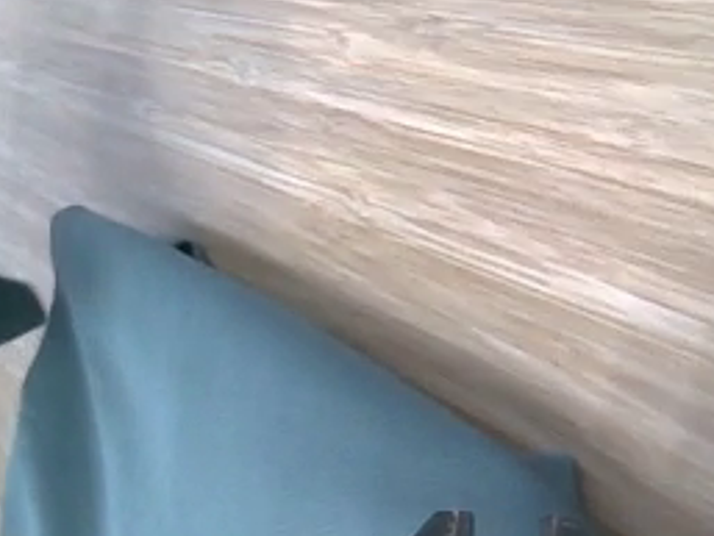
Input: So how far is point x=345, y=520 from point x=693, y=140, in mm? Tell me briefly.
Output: Best guess: 100 millimetres.
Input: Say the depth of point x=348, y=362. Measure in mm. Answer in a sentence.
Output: The depth is 229 millimetres.
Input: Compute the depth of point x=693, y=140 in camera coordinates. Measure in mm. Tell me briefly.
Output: About 167 millimetres from the camera.
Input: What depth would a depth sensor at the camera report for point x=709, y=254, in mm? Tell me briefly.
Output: 163 millimetres, roughly.
